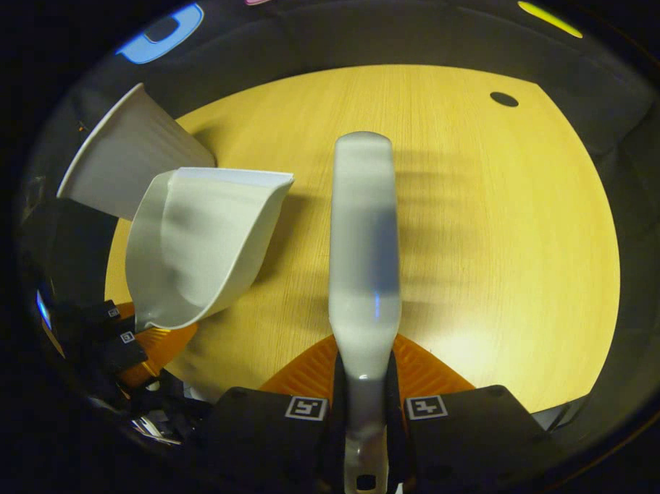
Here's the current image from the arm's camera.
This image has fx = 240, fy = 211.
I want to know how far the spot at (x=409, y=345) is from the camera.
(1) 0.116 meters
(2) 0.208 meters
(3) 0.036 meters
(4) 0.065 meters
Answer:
(1) 0.116 meters
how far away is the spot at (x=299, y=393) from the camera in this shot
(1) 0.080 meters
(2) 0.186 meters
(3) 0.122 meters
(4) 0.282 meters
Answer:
(1) 0.080 meters
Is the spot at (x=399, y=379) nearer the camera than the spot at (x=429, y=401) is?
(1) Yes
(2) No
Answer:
(2) No
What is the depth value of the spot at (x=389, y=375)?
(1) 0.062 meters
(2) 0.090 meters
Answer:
(2) 0.090 meters
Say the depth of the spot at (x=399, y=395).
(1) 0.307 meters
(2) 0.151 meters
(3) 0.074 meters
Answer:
(3) 0.074 meters
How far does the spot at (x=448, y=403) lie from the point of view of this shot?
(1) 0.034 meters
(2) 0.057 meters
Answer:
(2) 0.057 meters
